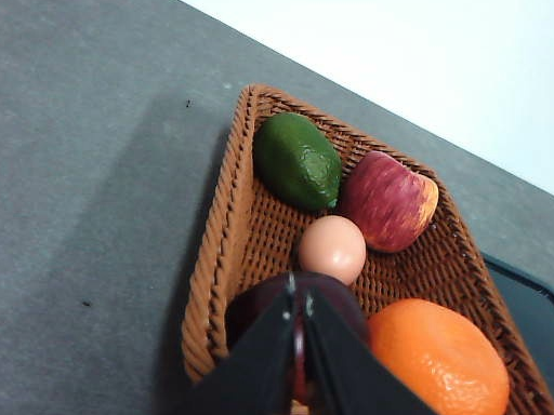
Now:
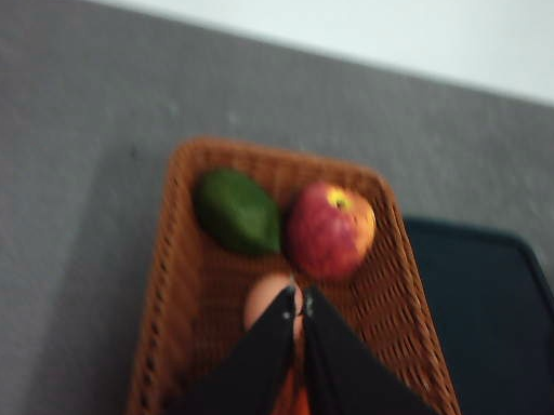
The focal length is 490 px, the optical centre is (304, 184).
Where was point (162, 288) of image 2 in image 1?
[235, 173]
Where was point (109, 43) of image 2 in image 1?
[173, 24]
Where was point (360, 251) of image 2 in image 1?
[422, 219]
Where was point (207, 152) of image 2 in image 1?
[275, 98]
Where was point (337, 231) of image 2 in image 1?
[404, 189]
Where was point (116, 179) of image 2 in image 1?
[168, 117]
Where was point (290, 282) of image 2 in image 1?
[353, 227]
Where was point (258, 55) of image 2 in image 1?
[304, 78]
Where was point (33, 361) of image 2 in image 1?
[61, 231]
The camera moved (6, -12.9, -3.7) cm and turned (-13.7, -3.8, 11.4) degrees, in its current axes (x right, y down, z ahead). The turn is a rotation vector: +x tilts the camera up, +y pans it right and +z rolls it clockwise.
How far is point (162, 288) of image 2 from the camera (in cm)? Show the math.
Same point in image 1: (235, 173)
Lens distortion: small
Without the rotation = (235, 173) rotated by (13.7, 3.8, -11.4) degrees = (253, 65)
Disparity in y = 65 − 288 = -223 px
Pixels from centre = 65 − 184 = -119 px
Depth = (focal length × move down − pixels from centre × move ahead) ÷ disparity = (490 × (-12.9) − (-119) × (-3.7)) ÷ (-223) = (-6321 − 440.3) ÷ (-223) = -6761.3 ÷ (-223) = 30.3 cm
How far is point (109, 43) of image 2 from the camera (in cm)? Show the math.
Same point in image 1: (173, 24)
Lens distortion: small
Without the rotation = (173, 24) rotated by (13.7, 3.8, -11.4) degrees = (151, -84)
Disparity in y = -84 − 43 = -127 px
Pixels from centre = -84 − 184 = -268 px
Depth = (focal length × move down − pixels from centre × move ahead) ÷ disparity = (490 × (-12.9) − (-268) × (-3.7)) ÷ (-127) = (-6321 − 991.6) ÷ (-127) = -7312.6 ÷ (-127) = 57.6 cm
